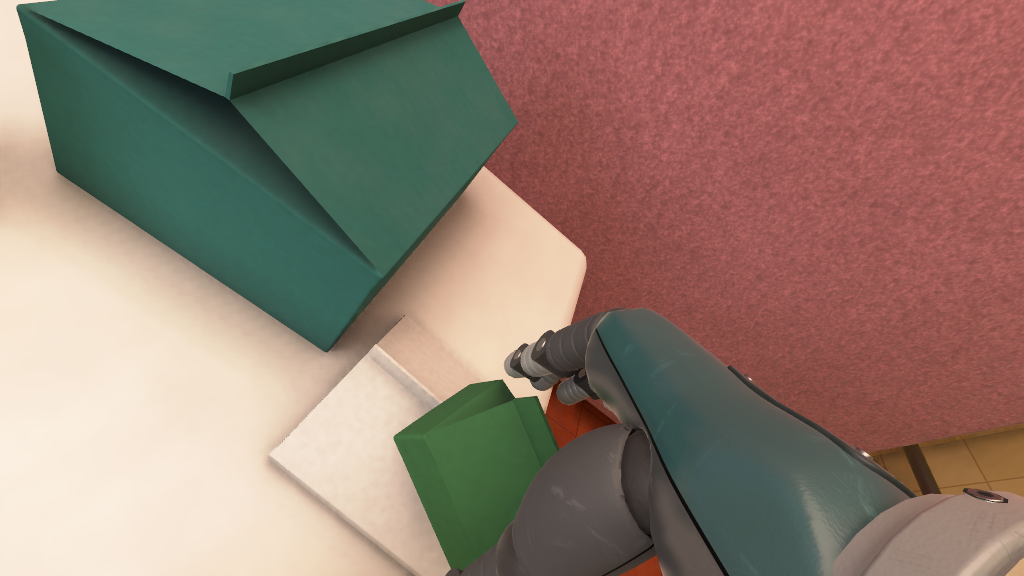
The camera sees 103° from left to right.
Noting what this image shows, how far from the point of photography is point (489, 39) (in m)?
0.788

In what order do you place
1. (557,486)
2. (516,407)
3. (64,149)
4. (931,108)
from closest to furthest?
1. (557,486)
2. (516,407)
3. (64,149)
4. (931,108)

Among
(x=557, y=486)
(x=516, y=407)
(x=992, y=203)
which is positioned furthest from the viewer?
(x=992, y=203)

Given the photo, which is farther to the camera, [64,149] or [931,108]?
[931,108]

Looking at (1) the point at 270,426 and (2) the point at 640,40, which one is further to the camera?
(2) the point at 640,40

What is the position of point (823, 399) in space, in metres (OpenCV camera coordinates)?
(0.833, 0.298, 1.097)

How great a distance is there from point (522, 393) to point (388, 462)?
155 millimetres

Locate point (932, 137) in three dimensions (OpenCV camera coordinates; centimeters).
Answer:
(69.7, -24.9, 67.9)

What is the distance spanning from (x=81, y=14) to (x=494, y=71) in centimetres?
72.0

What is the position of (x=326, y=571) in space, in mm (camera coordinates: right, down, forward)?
(-107, 164, 237)

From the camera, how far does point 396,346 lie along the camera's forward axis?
29.7cm

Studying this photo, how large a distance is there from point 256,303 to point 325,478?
12.7 centimetres

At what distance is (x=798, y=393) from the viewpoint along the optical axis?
1.109 meters

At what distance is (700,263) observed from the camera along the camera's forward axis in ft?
3.127

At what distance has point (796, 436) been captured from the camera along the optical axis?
0.239 feet

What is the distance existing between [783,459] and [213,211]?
28.0cm

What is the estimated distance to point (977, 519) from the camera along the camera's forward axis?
5.1cm

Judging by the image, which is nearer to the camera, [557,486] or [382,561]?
[557,486]

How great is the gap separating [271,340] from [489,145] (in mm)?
228

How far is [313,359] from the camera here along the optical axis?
291mm

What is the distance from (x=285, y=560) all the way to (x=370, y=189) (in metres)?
0.213

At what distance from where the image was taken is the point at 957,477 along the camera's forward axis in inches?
48.81

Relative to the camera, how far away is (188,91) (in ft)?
0.673
